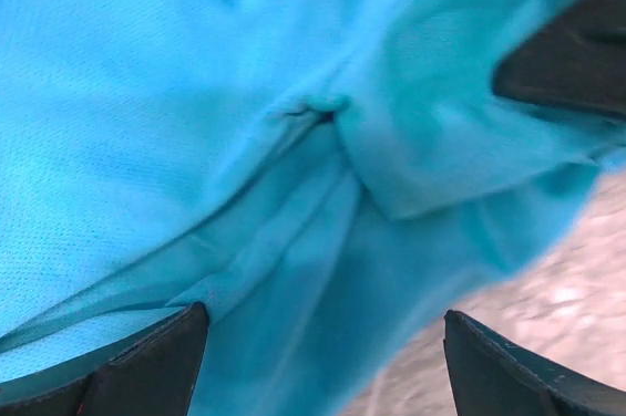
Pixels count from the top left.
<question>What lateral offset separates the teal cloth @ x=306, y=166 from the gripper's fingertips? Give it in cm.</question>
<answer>That's 0.8 cm to the left.</answer>
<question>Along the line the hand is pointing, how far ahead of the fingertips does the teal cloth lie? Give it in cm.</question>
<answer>5.4 cm in the pointing direction.</answer>
